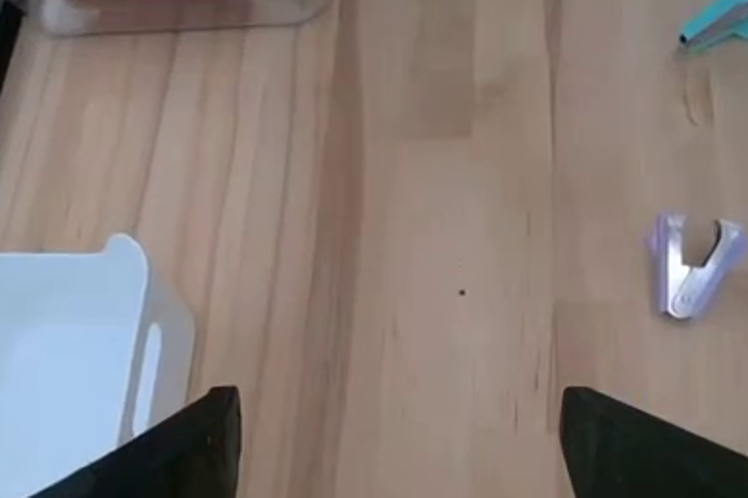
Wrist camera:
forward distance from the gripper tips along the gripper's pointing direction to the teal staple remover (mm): 302
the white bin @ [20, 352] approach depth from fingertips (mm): 252
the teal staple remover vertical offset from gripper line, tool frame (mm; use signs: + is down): -94
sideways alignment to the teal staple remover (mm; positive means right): +212
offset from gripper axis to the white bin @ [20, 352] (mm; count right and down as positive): (-215, +98)
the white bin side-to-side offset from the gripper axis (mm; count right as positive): -215
